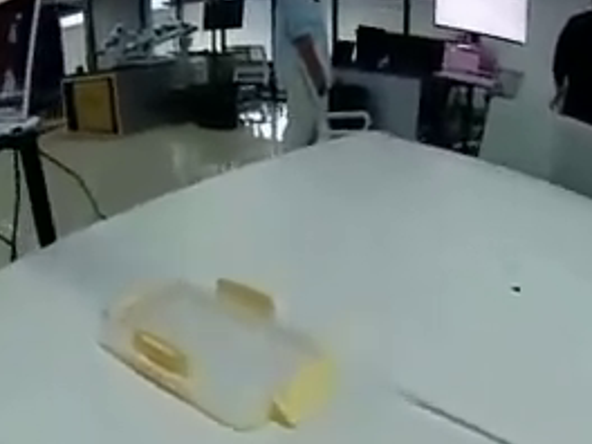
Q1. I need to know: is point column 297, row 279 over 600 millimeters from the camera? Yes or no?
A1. No.

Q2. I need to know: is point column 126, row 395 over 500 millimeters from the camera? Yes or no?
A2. No.

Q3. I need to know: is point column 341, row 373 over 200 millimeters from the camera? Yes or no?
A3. Yes.

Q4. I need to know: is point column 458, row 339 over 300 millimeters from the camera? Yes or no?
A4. Yes.

